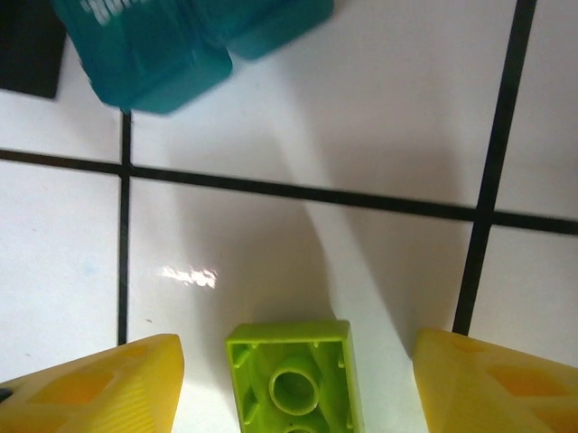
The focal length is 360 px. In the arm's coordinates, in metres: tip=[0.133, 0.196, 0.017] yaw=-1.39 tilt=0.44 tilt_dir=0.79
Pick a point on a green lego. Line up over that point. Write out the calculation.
Green lego: pixel (292, 369)
Spot straight below the gripper: (296, 351)
Error right in the image ≈ -0.001 m
Error up in the image ≈ -0.003 m
Image right, in the arm's axes = (cos(yaw), sin(yaw)) = (cos(-1.39), sin(-1.39)) = (0.180, -0.984)
Image up, in the arm's axes = (-sin(yaw), cos(yaw)) = (0.984, 0.180)
Move = error right × image right + error up × image up = -0.001 × (0.180, -0.984) + (-0.003) × (0.984, 0.180) = (-0.003, 0.000) m
New position = tip + move = (0.133, 0.196) + (-0.003, 0.000) = (0.130, 0.196) m
Length of the move = √((-0.003)² + 0.000²) = 0.003 m
Already lined up (within 0.02 m)? 0.003 < 0.02, so yes
